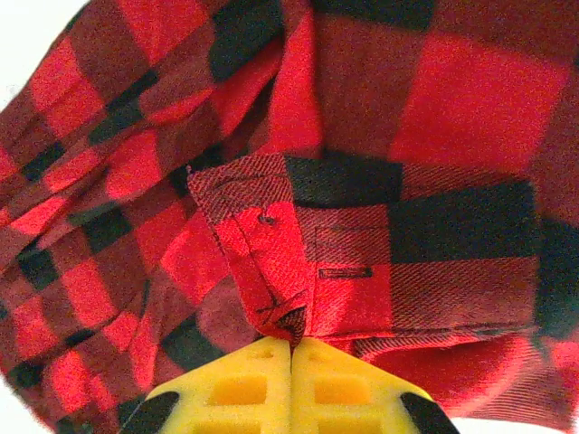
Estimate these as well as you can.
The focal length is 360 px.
1. How far does the camera sit from the surface at [416, 174]?
The surface at [416, 174] appears at a camera distance of 118 millimeters.
2. How far from the camera would you say the surface at [256, 48] is?
The surface at [256, 48] sits 138 millimeters from the camera.
3. Where along the depth axis is the surface at [444, 292], counting from the camera?
Measured from the camera, the surface at [444, 292] is 113 millimeters away.
4. Is the surface at [109, 127] more than 280 millimeters from where the picture was taken? Return a boolean.
false
5. which one closer to camera, the surface at [226, 79] or the surface at [195, 366]?
Between the surface at [226, 79] and the surface at [195, 366], the one that comes first in depth is the surface at [226, 79].
6. Camera distance of the surface at [473, 30]?
The range from the camera to the surface at [473, 30] is 115 millimeters.
7. Give an estimate of the distance between the surface at [226, 79] and the surface at [416, 174].
Measured in 3D, the distance from the surface at [226, 79] to the surface at [416, 174] is 85 millimeters.
